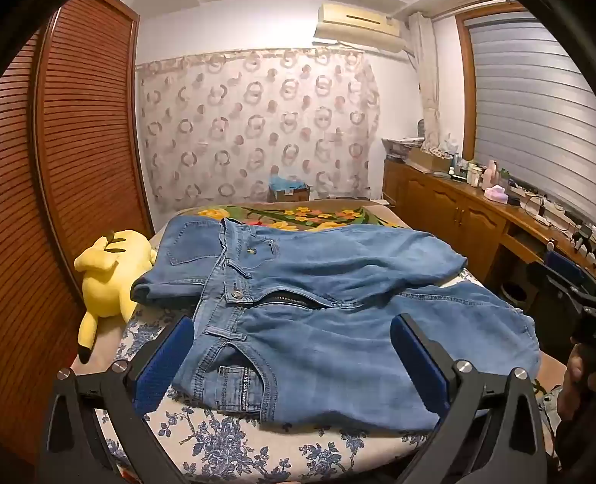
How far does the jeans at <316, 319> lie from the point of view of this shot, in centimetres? 30.6cm
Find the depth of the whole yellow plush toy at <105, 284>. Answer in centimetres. 47.9cm
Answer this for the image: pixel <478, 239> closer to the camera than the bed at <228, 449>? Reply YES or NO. NO
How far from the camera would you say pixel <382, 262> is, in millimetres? 406mm
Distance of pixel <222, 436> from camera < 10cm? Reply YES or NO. NO
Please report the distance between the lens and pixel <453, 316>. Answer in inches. 11.5in
